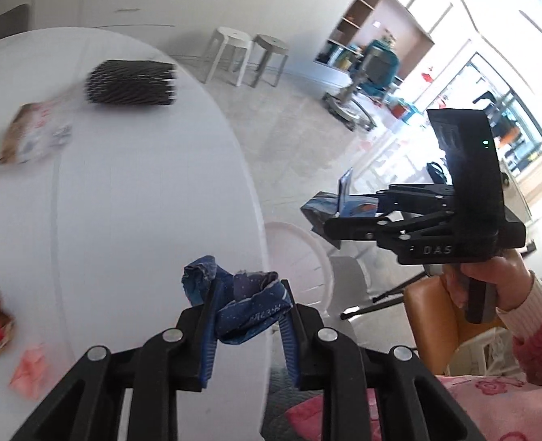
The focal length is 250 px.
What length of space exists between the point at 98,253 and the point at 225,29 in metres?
2.018

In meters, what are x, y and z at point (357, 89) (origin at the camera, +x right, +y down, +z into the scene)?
(0.878, -1.285, 2.123)

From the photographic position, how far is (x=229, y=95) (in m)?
1.714

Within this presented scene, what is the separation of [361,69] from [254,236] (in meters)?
2.328

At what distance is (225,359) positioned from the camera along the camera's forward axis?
0.666ft

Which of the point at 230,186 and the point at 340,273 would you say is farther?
the point at 340,273

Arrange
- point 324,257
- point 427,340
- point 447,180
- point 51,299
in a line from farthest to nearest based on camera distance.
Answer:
point 447,180, point 427,340, point 324,257, point 51,299

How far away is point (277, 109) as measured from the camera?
1896mm

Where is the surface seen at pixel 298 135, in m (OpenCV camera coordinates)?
(0.219, -0.648, 1.822)

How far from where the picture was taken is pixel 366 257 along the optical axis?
1514 millimetres

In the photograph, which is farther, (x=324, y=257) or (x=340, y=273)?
(x=340, y=273)

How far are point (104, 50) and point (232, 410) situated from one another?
656mm

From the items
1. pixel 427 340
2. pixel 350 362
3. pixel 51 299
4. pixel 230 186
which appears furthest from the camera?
pixel 427 340

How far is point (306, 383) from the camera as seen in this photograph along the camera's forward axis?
0.225ft

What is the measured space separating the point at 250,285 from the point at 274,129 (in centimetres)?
174.7

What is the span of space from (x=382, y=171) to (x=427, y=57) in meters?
2.496

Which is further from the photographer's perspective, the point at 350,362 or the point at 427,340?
the point at 427,340

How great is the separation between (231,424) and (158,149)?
32.1cm

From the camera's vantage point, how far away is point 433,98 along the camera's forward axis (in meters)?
3.305

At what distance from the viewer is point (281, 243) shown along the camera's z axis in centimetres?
64.5

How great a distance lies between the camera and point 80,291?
17.1 centimetres

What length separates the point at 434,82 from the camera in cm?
302.8

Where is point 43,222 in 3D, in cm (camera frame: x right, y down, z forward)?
(-23.3, 0.0, 17.7)
